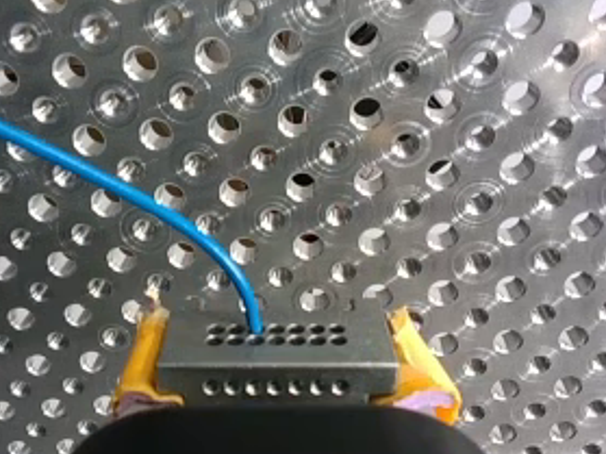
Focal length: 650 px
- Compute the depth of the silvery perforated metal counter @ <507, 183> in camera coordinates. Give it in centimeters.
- Roughly 19.0 cm
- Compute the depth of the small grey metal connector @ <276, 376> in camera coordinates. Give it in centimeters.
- Roughly 11.1 cm
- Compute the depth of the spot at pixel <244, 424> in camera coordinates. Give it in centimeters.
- Roughly 8.2 cm
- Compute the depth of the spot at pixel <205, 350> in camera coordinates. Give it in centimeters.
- Roughly 11.4 cm
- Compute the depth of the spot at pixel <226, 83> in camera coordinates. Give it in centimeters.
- Roughly 18.0 cm
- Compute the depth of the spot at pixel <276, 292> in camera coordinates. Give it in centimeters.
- Roughly 21.0 cm
